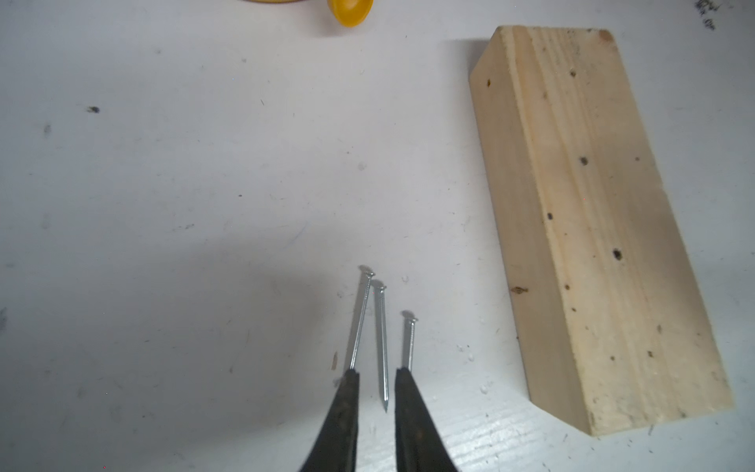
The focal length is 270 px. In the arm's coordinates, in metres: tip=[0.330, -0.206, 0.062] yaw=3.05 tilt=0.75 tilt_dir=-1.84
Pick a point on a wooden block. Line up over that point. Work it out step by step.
Wooden block: pixel (619, 353)
Where the gripper would land: (361, 357)
Error right in the picture ≈ 0.114 m
Error up in the picture ≈ 0.003 m
Picture right, in the arm's axes = (cos(yaw), sin(yaw)) = (cos(3.05), sin(3.05)) = (-0.996, 0.091)
Picture up, in the arm's axes = (-sin(yaw), cos(yaw)) = (-0.091, -0.996)
Move = error right × picture right + error up × picture up = 0.114 × (-0.996, 0.091) + 0.003 × (-0.091, -0.996) = (-0.114, 0.007) m
Goal = tip + move = (0.330, -0.206) + (-0.114, 0.007) = (0.216, -0.199) m
Distance to move = √((-0.114)² + 0.007²) = 0.114 m
Lined up before moving (within 0.02 m)? 0.114 ≥ 0.02, so no
